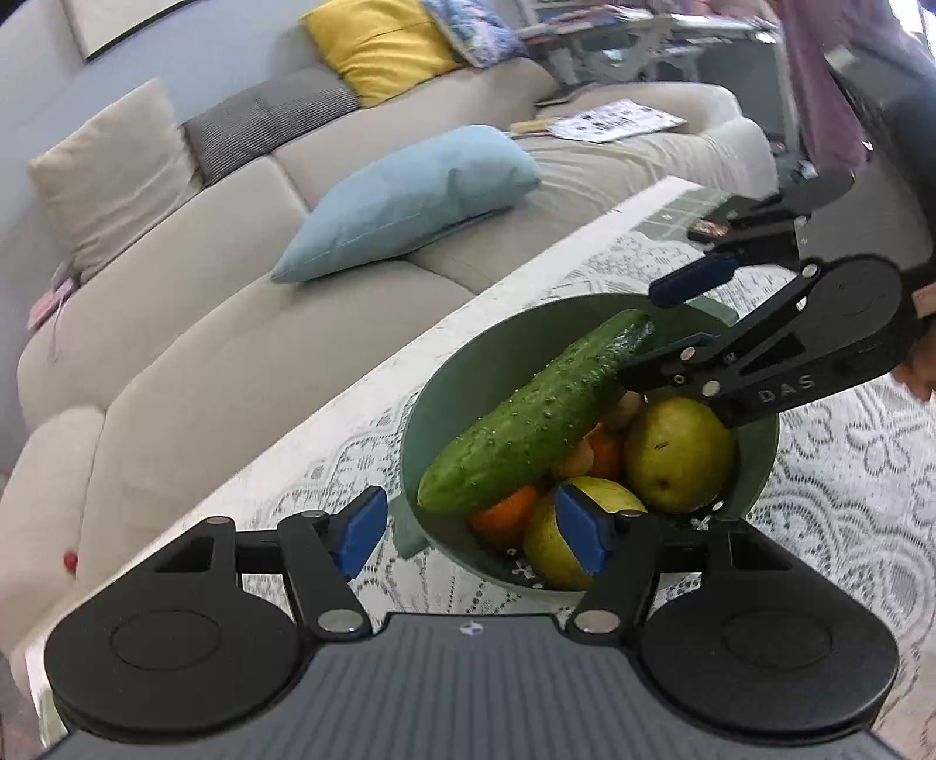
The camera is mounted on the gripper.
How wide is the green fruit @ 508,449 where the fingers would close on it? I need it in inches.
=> 1.5 in
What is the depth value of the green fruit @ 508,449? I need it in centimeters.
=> 18.6 cm
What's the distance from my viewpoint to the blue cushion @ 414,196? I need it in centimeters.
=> 60.1 cm
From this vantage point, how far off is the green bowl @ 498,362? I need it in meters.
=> 0.288 m
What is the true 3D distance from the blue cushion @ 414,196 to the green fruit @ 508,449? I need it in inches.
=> 20.8 in
